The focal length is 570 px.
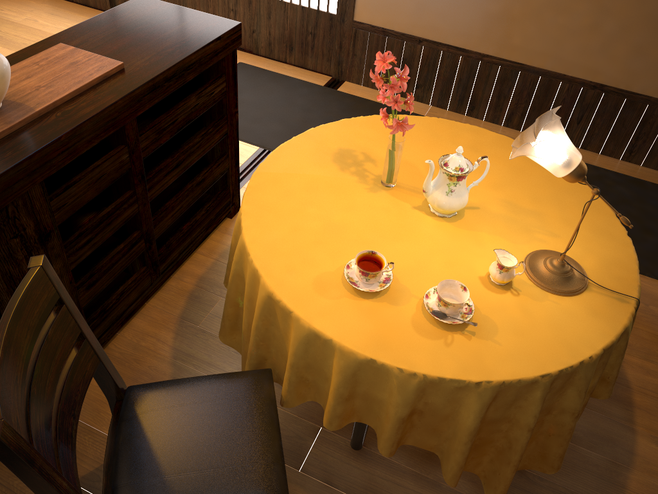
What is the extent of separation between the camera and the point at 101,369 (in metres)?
1.51

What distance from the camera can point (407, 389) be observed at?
1453 mm

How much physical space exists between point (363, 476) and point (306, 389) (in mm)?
488

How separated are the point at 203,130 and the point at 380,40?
1869mm

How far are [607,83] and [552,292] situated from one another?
2.22 meters

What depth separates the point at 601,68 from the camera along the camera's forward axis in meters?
3.34

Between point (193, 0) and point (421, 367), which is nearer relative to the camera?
point (421, 367)

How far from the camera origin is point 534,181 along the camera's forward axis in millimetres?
2112

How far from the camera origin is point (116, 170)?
6.23 feet

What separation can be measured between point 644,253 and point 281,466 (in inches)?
91.6

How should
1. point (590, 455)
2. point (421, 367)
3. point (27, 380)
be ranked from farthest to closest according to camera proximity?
point (590, 455) → point (421, 367) → point (27, 380)

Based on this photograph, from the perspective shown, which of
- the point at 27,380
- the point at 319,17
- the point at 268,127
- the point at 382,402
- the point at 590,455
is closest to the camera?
the point at 27,380

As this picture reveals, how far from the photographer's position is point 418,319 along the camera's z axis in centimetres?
157

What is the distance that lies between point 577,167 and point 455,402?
2.28 feet

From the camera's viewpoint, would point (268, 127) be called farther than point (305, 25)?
No

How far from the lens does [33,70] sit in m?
1.81

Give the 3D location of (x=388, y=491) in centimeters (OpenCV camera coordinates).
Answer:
(20, 87, 190)

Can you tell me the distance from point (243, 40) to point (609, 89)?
2.56 meters

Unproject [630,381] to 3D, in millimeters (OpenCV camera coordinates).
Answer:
(1232, 614, 2326)

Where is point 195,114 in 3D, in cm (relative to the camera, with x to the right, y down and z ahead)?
(-52, -45, 223)

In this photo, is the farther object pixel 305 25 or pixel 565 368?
pixel 305 25

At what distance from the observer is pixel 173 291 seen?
97.4 inches

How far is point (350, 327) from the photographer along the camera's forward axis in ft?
5.01
